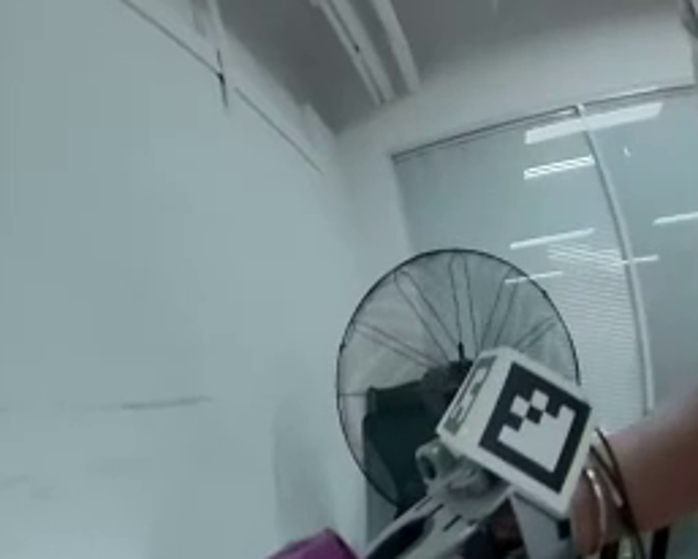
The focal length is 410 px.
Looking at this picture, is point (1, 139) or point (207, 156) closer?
point (1, 139)

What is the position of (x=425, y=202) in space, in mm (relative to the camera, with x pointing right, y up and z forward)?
(439, 441, 2580)

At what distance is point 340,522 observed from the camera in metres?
1.477

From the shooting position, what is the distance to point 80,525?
447 millimetres

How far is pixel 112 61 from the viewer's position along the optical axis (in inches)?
33.69

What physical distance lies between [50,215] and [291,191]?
1.183 metres

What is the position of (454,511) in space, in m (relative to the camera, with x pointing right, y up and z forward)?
(0.068, -0.123, 0.222)

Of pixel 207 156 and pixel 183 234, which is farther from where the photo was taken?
pixel 207 156

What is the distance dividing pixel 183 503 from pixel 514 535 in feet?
2.294

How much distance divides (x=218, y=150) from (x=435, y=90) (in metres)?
1.905

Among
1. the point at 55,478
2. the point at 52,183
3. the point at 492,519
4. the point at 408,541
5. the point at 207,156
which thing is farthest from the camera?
the point at 207,156

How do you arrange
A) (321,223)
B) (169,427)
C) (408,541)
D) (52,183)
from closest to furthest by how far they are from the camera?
(408,541) → (52,183) → (169,427) → (321,223)

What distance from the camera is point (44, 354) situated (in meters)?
0.482

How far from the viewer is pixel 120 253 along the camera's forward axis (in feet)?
2.316

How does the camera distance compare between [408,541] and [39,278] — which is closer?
[408,541]

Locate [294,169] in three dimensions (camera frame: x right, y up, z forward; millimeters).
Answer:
(-209, 469, 1812)

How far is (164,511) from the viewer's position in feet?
2.060

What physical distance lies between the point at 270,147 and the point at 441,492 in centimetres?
154.7

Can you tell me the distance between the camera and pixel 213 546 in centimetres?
73.9

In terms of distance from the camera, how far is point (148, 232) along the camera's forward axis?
802 millimetres

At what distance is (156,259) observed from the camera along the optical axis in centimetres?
80.0

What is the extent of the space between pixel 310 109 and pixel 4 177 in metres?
2.124

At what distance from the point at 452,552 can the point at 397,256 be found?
7.620 ft
